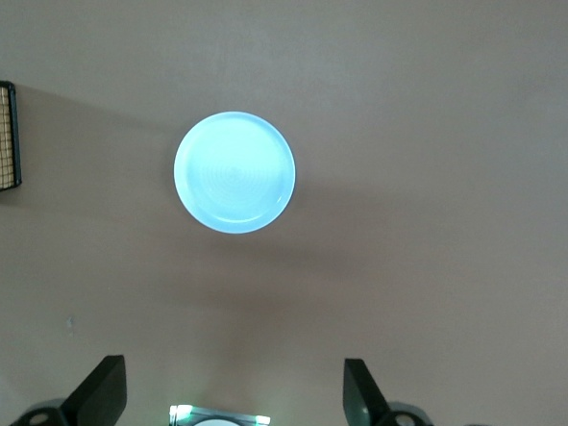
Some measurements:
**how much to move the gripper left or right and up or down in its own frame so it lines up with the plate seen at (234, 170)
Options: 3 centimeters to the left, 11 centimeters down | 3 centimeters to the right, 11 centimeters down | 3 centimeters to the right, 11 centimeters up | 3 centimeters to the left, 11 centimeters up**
3 centimeters to the left, 11 centimeters up

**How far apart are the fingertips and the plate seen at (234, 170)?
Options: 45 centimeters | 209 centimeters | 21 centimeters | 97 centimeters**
45 centimeters

